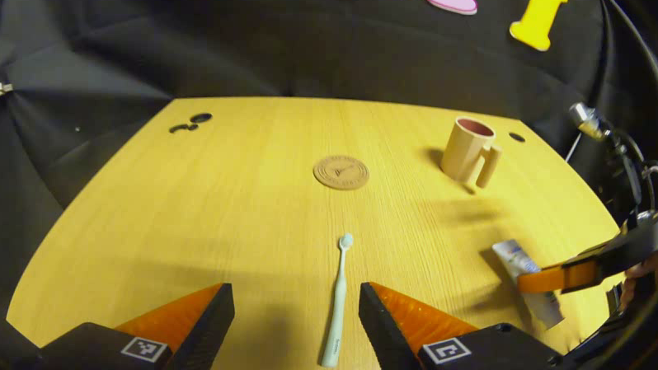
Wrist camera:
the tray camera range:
Not found.
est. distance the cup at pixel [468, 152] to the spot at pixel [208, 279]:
16.7 inches.
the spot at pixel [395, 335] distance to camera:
3.7 inches.
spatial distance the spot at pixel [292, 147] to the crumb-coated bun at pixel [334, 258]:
Not found.
